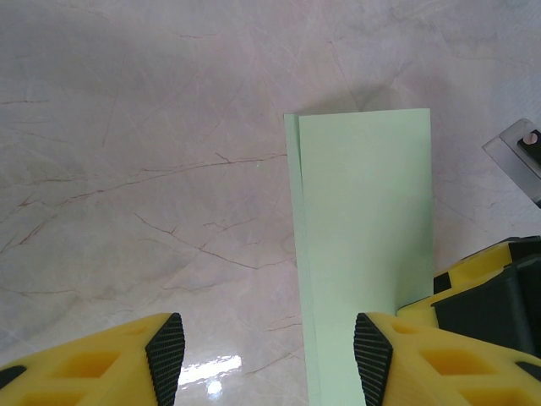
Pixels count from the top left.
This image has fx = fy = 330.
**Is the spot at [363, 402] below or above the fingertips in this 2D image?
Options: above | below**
below

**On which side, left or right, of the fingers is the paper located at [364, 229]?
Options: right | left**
right

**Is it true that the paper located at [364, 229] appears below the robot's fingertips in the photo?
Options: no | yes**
no

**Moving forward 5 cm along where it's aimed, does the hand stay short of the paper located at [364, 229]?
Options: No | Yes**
Yes

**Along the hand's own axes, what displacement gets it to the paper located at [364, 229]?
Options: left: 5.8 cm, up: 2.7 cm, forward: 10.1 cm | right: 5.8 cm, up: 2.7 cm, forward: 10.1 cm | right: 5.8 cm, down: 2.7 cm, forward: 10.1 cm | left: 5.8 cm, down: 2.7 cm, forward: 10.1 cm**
right: 5.8 cm, down: 2.7 cm, forward: 10.1 cm

